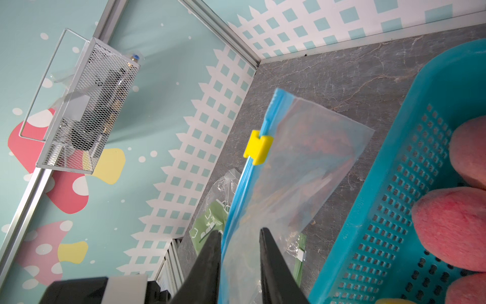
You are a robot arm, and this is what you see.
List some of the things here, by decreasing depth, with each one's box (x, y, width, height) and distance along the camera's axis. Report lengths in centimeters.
green plastic package: [189, 200, 39, 55]; 51.0 cm
white wire mesh basket: [36, 38, 104, 136]; 33.9 cm
teal plastic basket: [309, 39, 177, 265]; 18.9 cm

